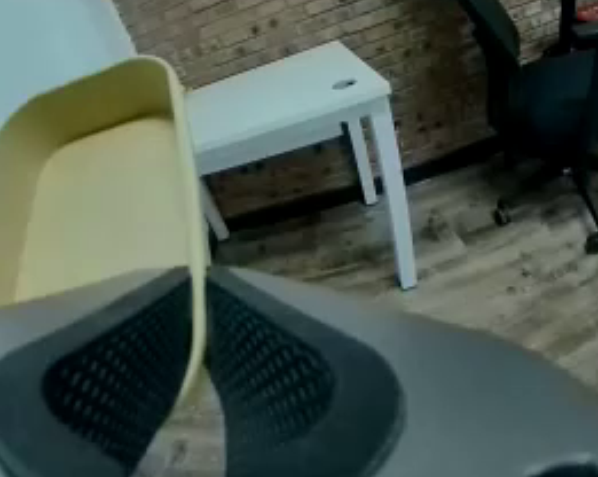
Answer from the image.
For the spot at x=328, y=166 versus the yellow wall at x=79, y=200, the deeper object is the spot at x=328, y=166.
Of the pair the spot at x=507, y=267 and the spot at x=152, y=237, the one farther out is the spot at x=507, y=267.
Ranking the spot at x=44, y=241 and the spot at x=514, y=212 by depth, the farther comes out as the spot at x=514, y=212.
